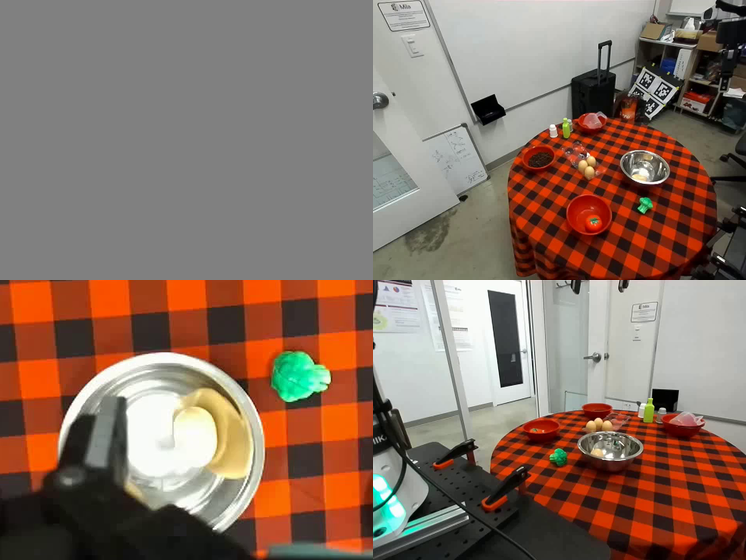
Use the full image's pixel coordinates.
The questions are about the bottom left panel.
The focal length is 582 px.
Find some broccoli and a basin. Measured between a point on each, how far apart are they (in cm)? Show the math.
Broccoli: pixel (298, 376), depth ≈ 61.8 cm
Basin: pixel (110, 374), depth ≈ 56.8 cm
Offset in the image plane ≈ 19.4 cm
Depth offset = 61.8 − 56.8 = 5.0 cm
Straight-line distance = √(offset in the image plane² + depth offset²) = √(19.4² + 5.0²) = 20.0 cm
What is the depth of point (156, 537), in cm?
9.2
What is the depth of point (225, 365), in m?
0.641
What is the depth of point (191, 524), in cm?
9.5
